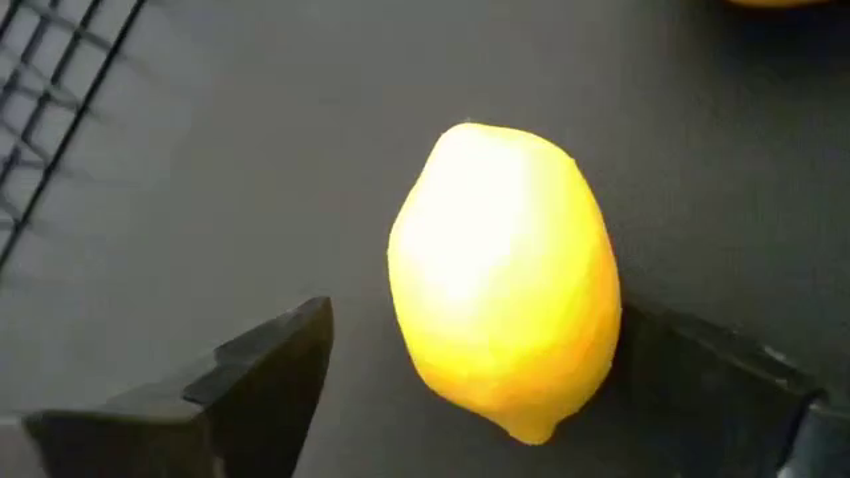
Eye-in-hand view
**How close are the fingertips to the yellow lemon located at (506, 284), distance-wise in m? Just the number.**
0.028

